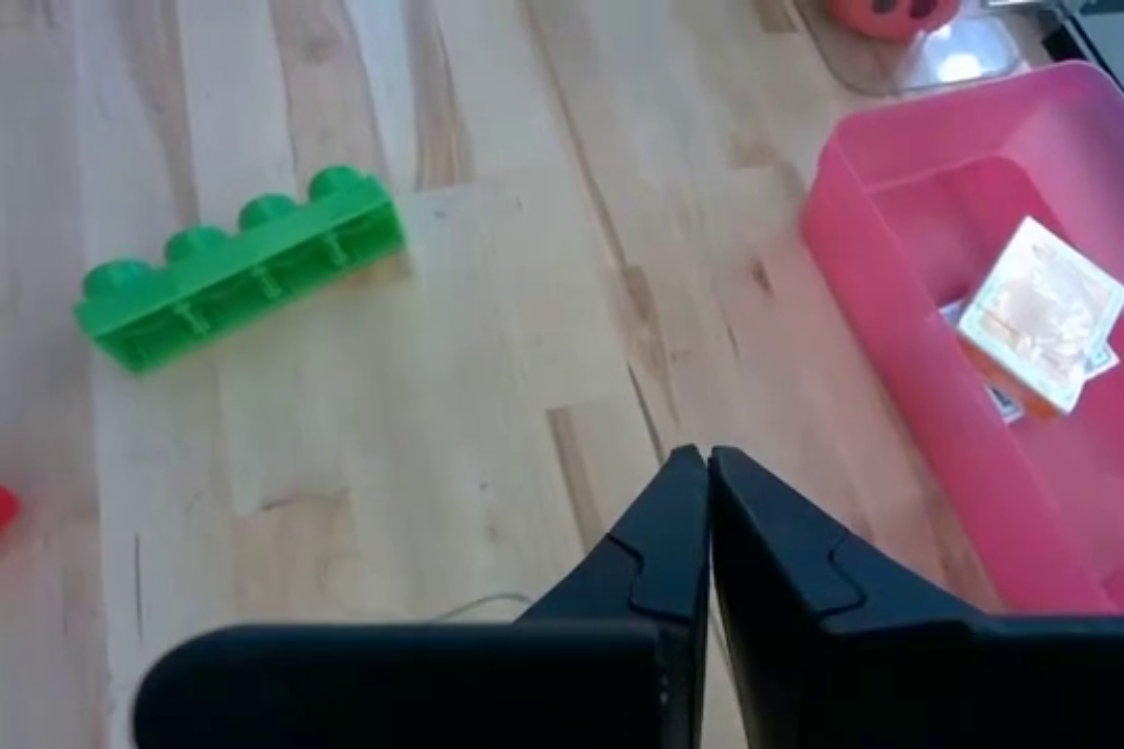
Q1. If this photo were rotated 180 degrees, would the green brick located at (152, 311) end up left of centre?
A1. no

Q2. To spot the green brick located at (152, 311) near the beginning of an edge-to-edge sweep of the photo, should the sweep begin at the left or right edge?
A2. left

